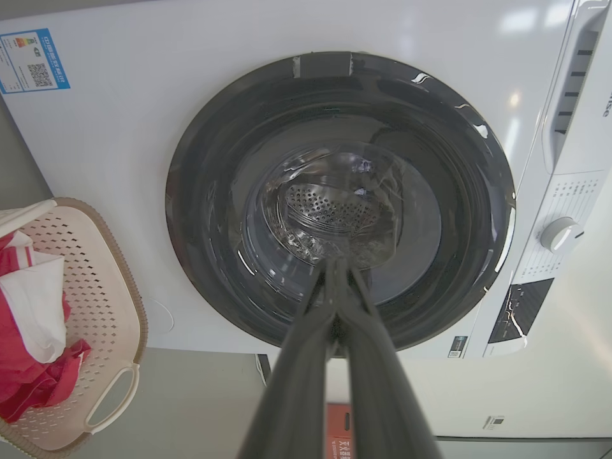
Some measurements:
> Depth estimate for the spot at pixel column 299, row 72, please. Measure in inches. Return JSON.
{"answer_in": 13.2}
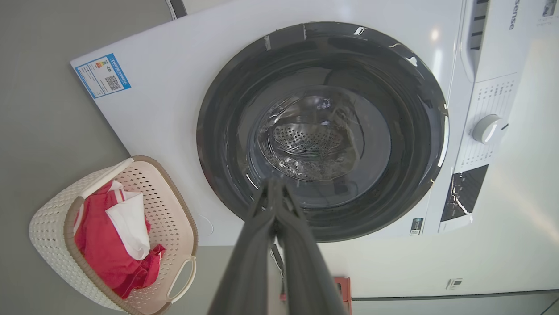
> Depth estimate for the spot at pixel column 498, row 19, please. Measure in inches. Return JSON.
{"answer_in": 11.3}
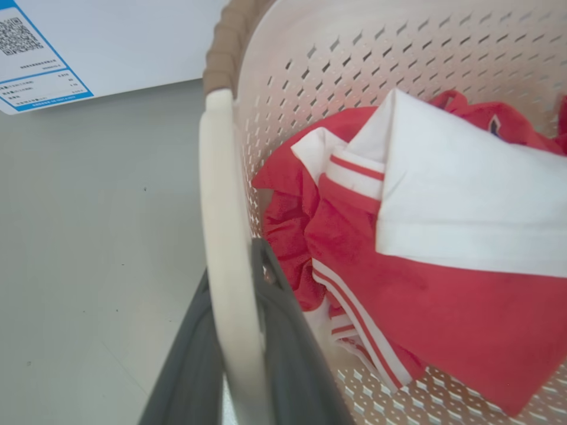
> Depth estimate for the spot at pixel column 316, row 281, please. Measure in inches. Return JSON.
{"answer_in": 7.8}
